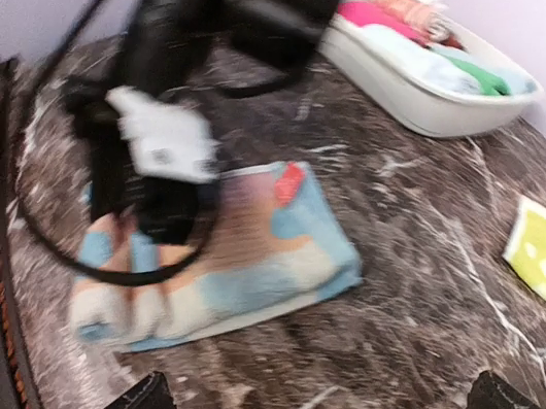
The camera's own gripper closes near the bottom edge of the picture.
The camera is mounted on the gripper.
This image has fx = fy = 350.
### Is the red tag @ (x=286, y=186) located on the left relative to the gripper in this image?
Yes

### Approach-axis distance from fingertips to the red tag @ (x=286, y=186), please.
19.3 cm

